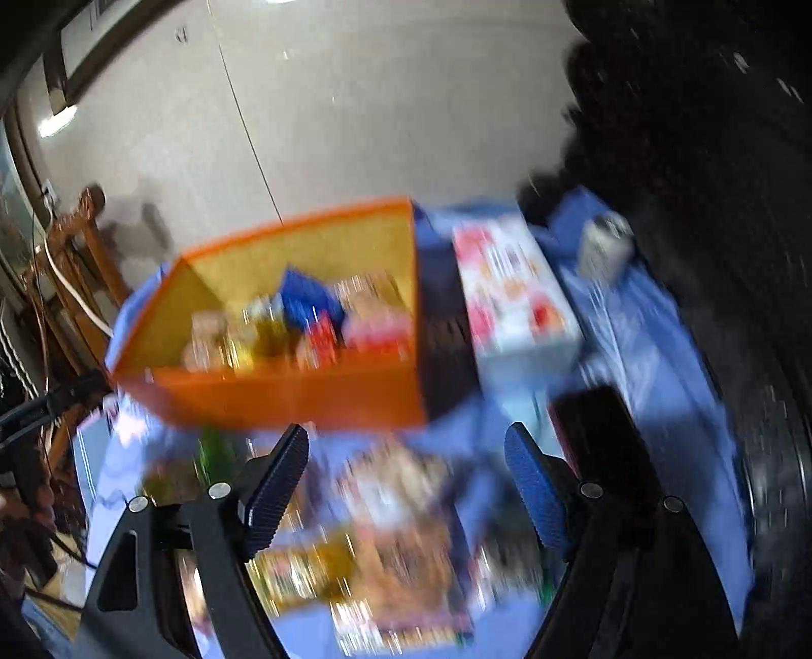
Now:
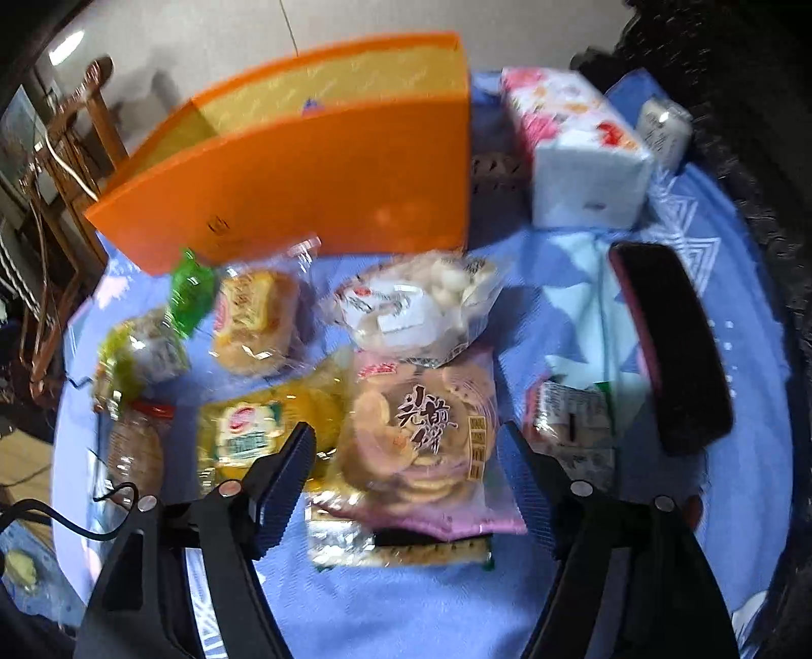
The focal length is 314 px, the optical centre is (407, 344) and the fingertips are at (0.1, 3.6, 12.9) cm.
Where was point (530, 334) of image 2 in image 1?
[479, 489]
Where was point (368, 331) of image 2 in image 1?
[362, 512]
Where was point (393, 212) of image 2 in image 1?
[368, 408]
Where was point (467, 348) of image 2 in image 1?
[429, 517]
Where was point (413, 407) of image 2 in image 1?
[397, 559]
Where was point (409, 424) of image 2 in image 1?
[395, 570]
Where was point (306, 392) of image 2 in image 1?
[327, 553]
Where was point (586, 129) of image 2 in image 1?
[520, 320]
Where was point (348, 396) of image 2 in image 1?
[355, 554]
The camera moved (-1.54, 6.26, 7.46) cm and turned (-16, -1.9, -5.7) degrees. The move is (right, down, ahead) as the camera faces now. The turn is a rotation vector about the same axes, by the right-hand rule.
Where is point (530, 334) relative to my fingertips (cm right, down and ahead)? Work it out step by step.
Match in image 1: (479, 489)
Lens distortion: too large to triangulate
Depth by eye ≈ 17.6 cm
Right of the camera ≈ 7.3 cm
Down from the camera ≈ -0.6 cm
Offset = (right, down, depth) - fingertips = (7.3, -0.6, 17.6) - (0.1, 3.6, 12.9) = (7.2, -4.2, 4.7) cm
Between the fingers? no
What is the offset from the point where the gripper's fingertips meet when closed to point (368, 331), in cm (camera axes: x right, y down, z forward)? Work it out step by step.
Match in image 1: (362, 512)
Lens distortion: too large to triangulate
Depth by eye ≈ 14.8 cm
Right of the camera = (x - centre x) * depth / focal length = (368 - 407) * 14.8 / 314 = -1.8 cm
Down from the camera = (y - centre y) * depth / focal length = (331 - 344) * 14.8 / 314 = -0.6 cm
Offset = (right, down, depth) - fingertips = (-1.8, -0.6, 14.8) - (0.1, 3.6, 12.9) = (-1.9, -4.2, 1.9) cm
Between the fingers? no
